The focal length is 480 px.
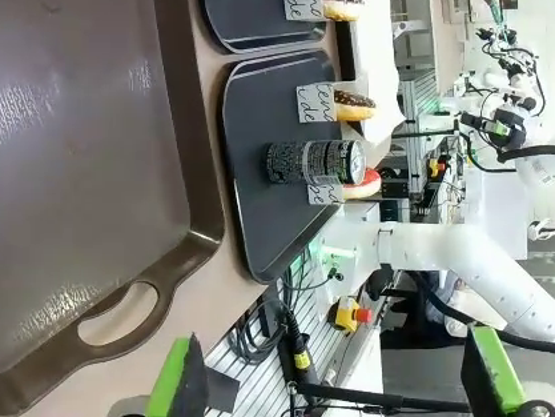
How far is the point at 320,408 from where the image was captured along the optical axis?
1.13m

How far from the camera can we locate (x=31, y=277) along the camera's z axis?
0.954 ft

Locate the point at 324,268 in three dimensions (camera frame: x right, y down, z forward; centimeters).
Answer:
(11.3, 14.8, 117.2)

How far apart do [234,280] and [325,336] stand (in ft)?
2.51

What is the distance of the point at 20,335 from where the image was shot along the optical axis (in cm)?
28.0

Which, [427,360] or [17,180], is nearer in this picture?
[17,180]

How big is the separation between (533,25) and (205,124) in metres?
4.83

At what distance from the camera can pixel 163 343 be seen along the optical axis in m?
0.42

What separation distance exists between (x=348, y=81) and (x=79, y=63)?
595mm

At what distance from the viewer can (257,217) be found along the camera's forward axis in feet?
1.86

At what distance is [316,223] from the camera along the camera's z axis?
2.375 feet

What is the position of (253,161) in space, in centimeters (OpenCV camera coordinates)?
(-2.8, -5.4, 55.4)

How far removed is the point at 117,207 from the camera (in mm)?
365

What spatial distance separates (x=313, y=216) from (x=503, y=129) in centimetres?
55.3

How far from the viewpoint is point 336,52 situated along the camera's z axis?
81.0cm

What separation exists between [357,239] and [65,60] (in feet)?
3.08

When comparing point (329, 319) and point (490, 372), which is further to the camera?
point (329, 319)

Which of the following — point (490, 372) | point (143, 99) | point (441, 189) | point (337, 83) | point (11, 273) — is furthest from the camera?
point (441, 189)

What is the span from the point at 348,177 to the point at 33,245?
342 millimetres

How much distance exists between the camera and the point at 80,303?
33.0 centimetres

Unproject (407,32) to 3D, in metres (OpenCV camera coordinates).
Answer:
(0.750, -1.035, 2.617)

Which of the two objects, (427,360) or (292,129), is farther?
(427,360)

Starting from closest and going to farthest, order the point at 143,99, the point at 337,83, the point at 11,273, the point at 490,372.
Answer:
the point at 490,372 → the point at 11,273 → the point at 143,99 → the point at 337,83
